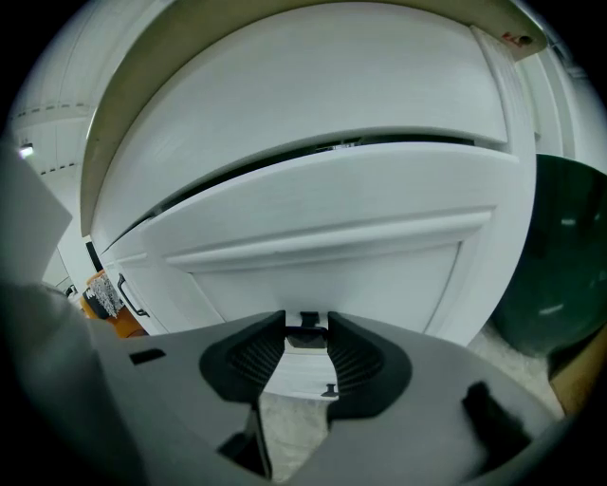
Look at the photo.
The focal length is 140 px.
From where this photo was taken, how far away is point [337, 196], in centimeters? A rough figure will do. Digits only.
7
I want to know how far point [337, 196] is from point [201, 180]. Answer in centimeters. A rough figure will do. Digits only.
9
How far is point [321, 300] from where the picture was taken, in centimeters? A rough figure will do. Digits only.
10
